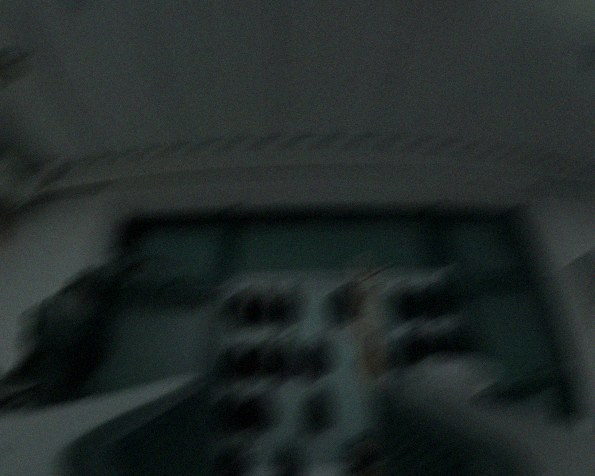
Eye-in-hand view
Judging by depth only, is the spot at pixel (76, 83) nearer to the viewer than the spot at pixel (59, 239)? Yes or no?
Yes
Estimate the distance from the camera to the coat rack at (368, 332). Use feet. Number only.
2.7
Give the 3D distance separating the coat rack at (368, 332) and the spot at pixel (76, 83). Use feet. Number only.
7.3
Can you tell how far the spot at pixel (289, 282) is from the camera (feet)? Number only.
5.8
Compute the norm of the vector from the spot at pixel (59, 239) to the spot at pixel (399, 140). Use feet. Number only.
8.9
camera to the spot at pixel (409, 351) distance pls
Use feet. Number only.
4.8
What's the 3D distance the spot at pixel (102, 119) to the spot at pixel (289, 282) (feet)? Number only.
5.9
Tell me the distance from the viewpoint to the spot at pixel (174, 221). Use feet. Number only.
6.8
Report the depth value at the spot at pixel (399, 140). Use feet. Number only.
6.2
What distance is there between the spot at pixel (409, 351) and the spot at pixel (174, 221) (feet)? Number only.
6.6
